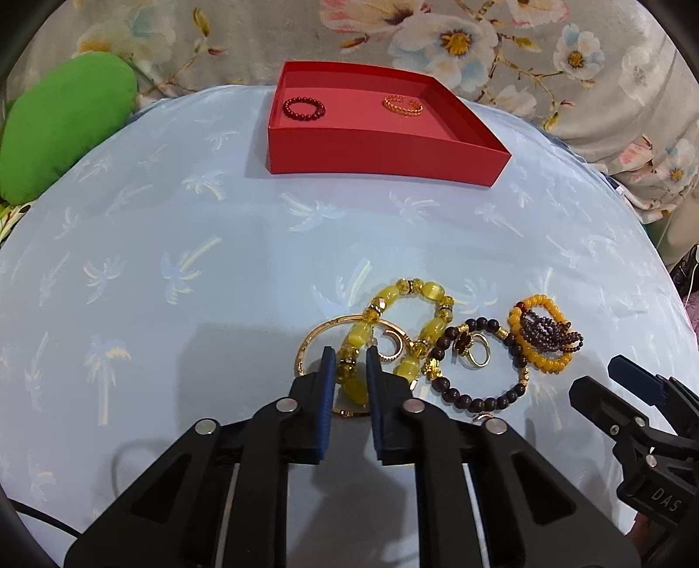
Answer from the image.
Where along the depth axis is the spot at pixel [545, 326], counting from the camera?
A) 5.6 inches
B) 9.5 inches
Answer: A
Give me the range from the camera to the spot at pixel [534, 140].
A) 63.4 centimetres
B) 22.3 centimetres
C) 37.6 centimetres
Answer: C
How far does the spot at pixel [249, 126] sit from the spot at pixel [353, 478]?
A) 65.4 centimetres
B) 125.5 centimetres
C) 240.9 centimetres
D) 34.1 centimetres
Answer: D
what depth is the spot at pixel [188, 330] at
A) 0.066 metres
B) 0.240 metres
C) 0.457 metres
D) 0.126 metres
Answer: D
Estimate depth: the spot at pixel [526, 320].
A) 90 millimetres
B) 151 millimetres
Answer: B
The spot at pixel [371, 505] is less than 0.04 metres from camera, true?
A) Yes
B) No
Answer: B
